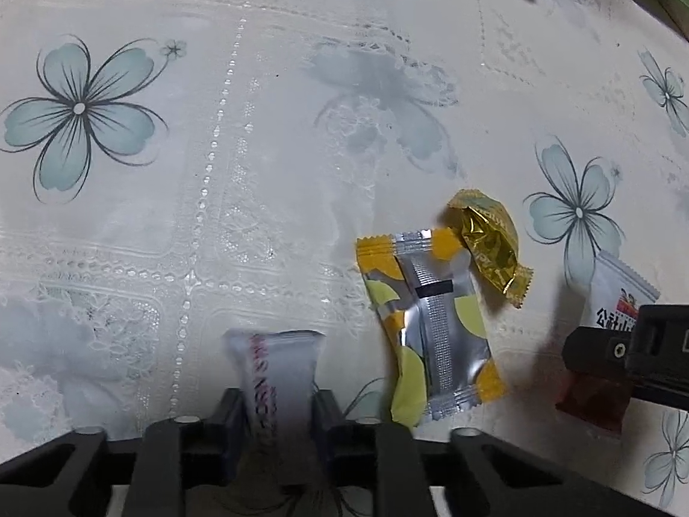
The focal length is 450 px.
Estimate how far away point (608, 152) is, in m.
0.206
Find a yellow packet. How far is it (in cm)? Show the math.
Location: (417, 273)
Edges: (411, 232), (451, 414)
Span in the image = sqrt((451 - 411)**2 + (414 - 232)**2) = 186 px
Physical span ~ 7.5 cm
Distance = focal length * physical span / span in the image = 450 * 7.5 / 186 = 18.1 cm
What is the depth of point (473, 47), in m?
0.197
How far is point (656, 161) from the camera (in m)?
0.214
